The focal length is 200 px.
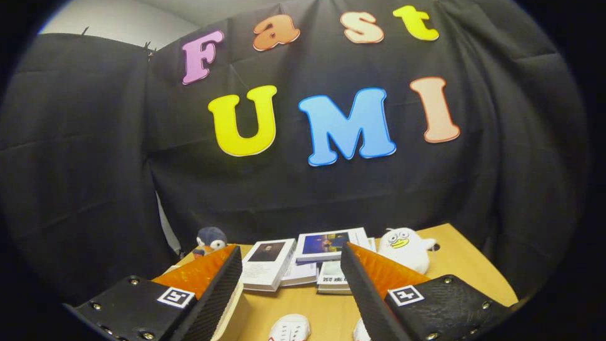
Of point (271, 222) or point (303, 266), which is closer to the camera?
point (303, 266)

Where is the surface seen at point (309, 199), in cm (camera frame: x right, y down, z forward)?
(2.6, 13.0, 79.3)

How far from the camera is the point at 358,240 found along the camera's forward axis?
23.46 inches

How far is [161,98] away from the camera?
2.692 ft

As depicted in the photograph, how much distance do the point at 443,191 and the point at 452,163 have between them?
13.6cm

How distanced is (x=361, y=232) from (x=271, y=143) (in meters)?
0.494

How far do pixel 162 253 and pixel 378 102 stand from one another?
1.387m

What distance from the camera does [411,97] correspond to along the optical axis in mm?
653

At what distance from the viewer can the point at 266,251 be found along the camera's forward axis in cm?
62.4

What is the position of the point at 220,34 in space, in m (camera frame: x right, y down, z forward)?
(-0.388, -0.746, 0.713)

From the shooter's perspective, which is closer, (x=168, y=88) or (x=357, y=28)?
(x=357, y=28)

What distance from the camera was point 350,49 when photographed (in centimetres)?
65.0

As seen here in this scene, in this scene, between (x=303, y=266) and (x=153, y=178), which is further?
(x=153, y=178)

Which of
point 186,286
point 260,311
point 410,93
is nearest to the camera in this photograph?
point 186,286

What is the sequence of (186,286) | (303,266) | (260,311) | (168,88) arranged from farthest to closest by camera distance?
(168,88)
(303,266)
(260,311)
(186,286)

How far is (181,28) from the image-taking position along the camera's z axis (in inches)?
41.38

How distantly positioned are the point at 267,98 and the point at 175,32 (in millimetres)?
1297

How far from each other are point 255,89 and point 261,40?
10.57 inches

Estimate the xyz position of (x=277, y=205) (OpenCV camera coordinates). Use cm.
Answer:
(-10.2, 16.2, 81.9)

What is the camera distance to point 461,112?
0.621m

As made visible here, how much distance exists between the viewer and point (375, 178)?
73.6 cm

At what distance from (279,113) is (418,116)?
0.532m

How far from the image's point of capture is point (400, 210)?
2.439 feet
